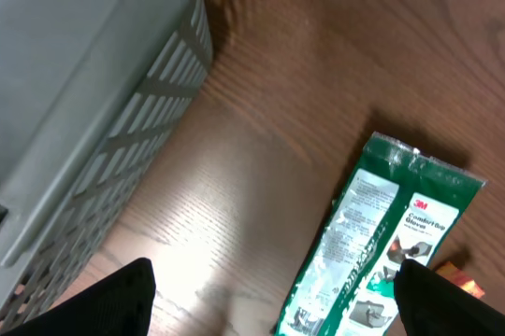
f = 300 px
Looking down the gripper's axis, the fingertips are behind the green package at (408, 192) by 0.225 metres.
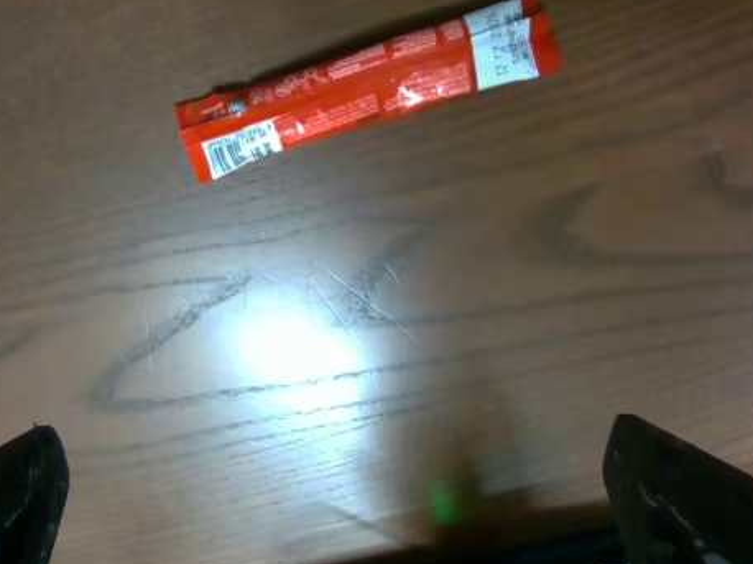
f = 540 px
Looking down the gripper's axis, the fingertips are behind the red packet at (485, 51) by 0.158 metres.
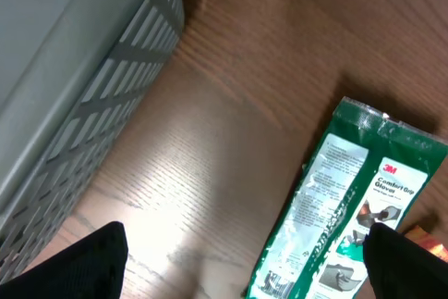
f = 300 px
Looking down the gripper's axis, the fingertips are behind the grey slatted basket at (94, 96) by 0.098 metres.
